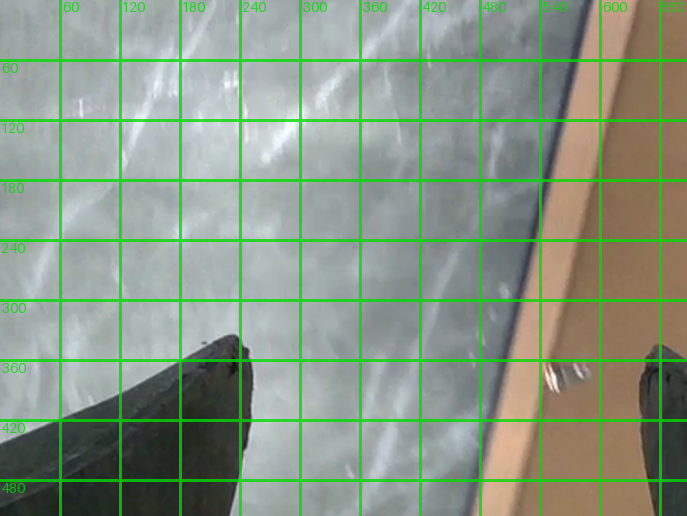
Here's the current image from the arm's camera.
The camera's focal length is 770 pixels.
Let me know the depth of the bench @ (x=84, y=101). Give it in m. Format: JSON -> {"value_m": 0.290}
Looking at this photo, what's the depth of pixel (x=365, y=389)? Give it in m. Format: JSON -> {"value_m": 0.302}
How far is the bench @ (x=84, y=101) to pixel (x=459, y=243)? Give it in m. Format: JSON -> {"value_m": 0.143}
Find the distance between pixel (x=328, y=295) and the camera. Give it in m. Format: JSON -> {"value_m": 0.296}
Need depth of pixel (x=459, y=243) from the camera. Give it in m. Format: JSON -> {"value_m": 0.288}
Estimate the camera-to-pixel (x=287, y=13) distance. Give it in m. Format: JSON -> {"value_m": 0.278}
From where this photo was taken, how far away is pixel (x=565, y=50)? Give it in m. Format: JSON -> {"value_m": 0.270}
